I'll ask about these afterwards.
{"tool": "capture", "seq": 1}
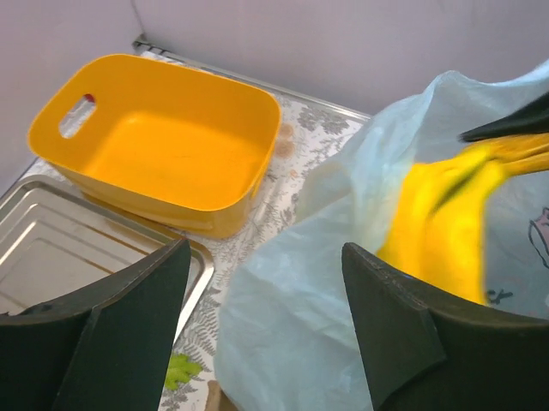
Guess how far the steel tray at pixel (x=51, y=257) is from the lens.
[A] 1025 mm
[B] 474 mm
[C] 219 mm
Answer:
[B] 474 mm
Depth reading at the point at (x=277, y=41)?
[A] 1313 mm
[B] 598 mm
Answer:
[B] 598 mm
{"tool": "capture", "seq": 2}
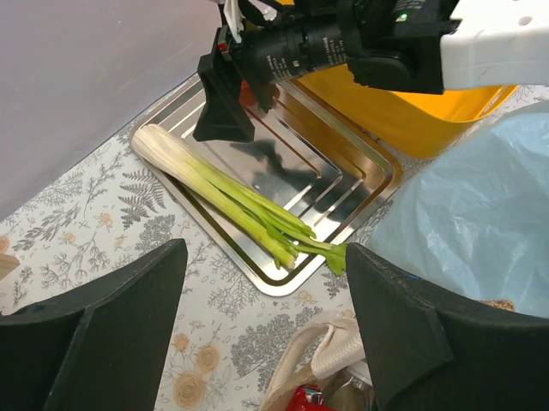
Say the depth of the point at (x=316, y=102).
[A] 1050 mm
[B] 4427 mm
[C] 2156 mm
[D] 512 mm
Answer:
[D] 512 mm
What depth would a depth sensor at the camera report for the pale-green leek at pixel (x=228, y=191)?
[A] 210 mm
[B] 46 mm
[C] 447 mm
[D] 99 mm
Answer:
[C] 447 mm
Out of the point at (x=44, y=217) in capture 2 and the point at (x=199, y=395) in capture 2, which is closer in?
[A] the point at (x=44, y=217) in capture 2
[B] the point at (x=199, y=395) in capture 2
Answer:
[B] the point at (x=199, y=395) in capture 2
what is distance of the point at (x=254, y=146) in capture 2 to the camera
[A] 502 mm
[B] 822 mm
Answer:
[A] 502 mm
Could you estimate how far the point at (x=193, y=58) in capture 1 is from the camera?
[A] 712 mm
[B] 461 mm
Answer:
[A] 712 mm
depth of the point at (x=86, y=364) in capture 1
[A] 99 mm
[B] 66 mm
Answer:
[B] 66 mm
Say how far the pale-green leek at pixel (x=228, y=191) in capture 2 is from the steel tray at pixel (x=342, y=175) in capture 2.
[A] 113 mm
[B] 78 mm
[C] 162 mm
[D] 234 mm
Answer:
[C] 162 mm
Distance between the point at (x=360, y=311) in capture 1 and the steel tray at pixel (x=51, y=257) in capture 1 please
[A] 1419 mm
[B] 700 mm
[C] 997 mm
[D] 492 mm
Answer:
[D] 492 mm
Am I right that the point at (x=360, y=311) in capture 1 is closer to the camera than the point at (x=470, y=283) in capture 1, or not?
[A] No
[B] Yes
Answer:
[B] Yes
